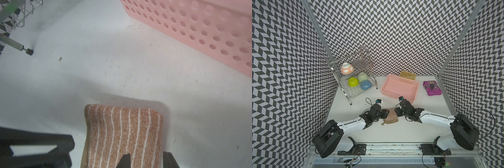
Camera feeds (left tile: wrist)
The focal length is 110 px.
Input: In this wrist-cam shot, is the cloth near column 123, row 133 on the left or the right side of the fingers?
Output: Left
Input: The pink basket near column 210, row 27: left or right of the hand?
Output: Right
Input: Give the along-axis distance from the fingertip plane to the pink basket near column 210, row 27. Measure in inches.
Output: Roughly 2.6 inches
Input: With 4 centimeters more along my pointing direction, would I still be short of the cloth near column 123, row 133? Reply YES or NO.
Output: YES
